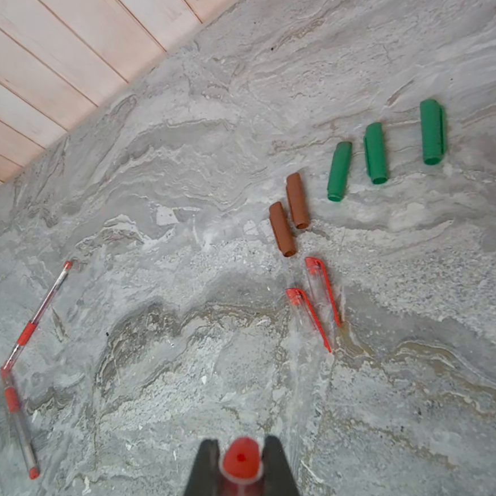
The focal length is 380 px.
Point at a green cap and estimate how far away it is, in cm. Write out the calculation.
Location: (375, 152)
Opposite edges: (371, 123), (380, 184)
Apparent size = √((380 - 371)² + (184 - 123)²) = 62 px
True size ≈ 4.5 cm
Distance from the camera = focal length · true size / apparent size = 380 · 4.5 / 62 = 27.6 cm
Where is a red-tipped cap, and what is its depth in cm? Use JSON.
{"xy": [240, 459], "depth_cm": 8.2}
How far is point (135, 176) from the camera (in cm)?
44.5
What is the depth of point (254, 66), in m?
0.384
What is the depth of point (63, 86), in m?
0.565
